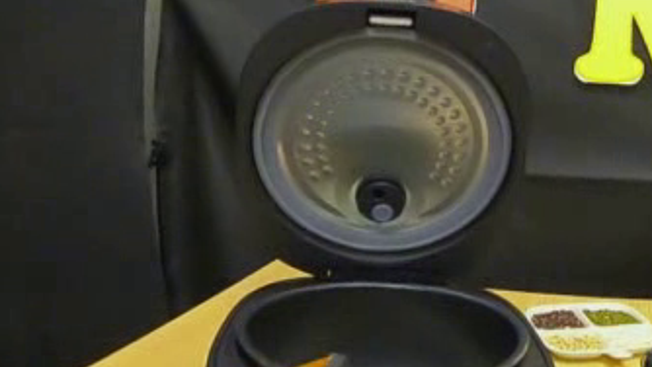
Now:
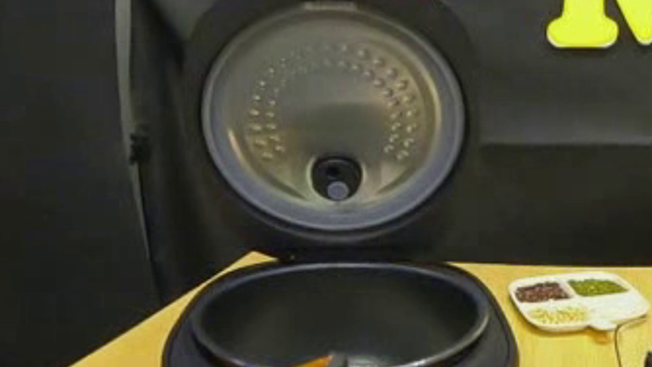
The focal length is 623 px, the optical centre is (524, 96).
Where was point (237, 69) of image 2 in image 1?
[292, 87]
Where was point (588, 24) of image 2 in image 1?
[615, 61]
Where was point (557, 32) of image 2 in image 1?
[584, 67]
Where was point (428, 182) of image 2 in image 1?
[469, 209]
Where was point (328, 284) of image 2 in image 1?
[371, 302]
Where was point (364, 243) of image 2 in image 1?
[402, 264]
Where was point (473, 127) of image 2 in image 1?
[519, 159]
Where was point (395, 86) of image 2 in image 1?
[446, 115]
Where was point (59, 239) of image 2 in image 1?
[72, 238]
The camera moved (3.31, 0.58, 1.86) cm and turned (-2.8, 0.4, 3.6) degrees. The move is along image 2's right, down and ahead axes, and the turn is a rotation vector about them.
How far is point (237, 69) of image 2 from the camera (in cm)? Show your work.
Match in image 1: (292, 87)
Lens distortion: too large to triangulate
Depth: about 41.4 cm
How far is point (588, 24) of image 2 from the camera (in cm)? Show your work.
Match in image 1: (615, 61)
Lens distortion: too large to triangulate
Depth: about 100.0 cm
